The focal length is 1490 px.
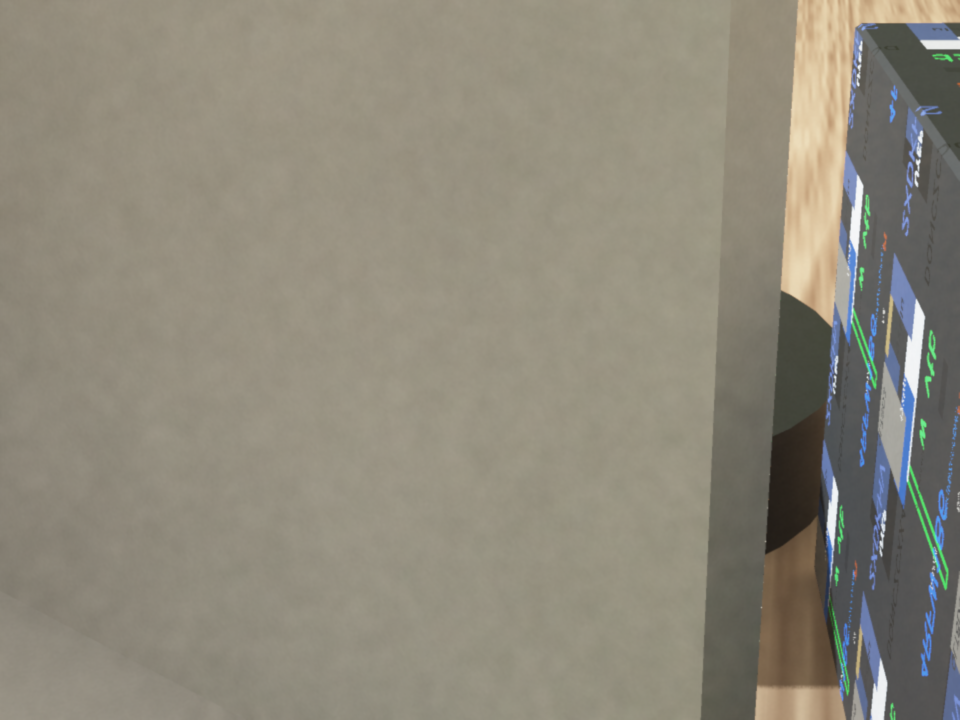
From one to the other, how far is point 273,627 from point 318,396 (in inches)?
1.53

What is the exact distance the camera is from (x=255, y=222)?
0.569 feet

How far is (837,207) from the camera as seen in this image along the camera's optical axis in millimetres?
454

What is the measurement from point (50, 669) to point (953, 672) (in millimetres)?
133

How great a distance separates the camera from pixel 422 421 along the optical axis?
16.7 cm

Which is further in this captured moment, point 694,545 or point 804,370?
point 804,370

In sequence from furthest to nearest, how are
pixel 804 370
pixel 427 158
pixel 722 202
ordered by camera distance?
pixel 804 370
pixel 427 158
pixel 722 202

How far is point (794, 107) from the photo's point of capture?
567 mm

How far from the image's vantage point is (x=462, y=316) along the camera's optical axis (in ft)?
0.518

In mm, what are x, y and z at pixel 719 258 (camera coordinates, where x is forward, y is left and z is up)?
(136, -22, 9)

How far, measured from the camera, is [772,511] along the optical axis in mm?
268

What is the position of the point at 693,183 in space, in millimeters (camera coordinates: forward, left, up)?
(135, -19, 16)

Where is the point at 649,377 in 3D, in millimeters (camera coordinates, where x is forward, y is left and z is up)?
(145, -16, -2)

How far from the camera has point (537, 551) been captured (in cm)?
16.3

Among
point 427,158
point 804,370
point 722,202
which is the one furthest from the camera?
point 804,370

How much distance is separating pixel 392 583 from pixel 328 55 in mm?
63

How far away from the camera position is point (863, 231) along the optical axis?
216mm

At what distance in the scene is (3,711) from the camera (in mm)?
213

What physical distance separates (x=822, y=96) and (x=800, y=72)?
1.64 inches

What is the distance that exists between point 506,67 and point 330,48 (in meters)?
0.023

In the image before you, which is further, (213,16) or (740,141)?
(213,16)

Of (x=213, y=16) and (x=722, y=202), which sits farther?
(x=213, y=16)

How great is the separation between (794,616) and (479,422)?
0.112 metres
